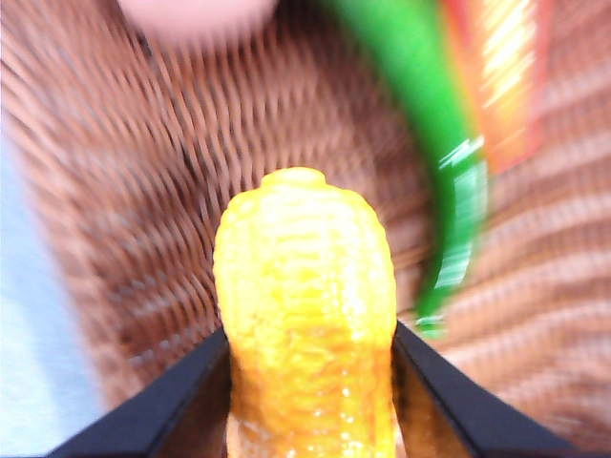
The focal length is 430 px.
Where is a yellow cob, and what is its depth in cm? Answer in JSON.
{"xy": [303, 316], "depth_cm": 9.2}
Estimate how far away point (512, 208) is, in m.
0.17
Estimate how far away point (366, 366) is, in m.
0.09
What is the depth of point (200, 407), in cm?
9.0
